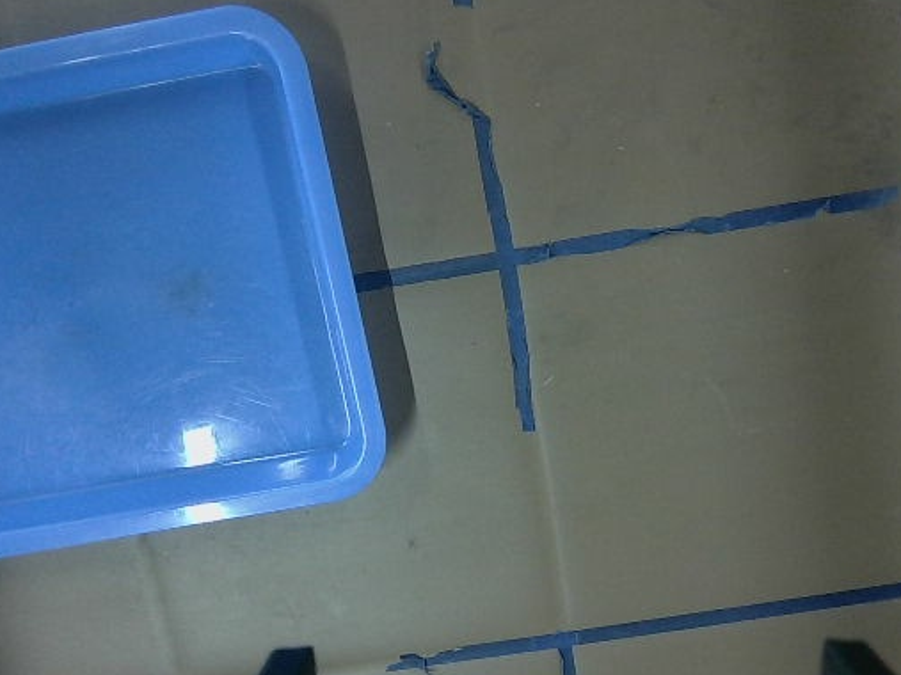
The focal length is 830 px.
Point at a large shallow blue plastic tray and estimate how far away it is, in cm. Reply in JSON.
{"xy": [150, 356], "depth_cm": 47.5}
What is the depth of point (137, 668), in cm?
52.1
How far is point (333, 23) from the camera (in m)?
0.436
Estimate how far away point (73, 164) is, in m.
0.451
